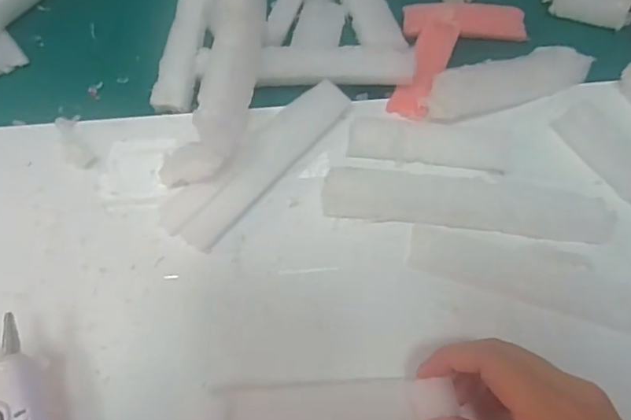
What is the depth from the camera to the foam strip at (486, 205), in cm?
37.5
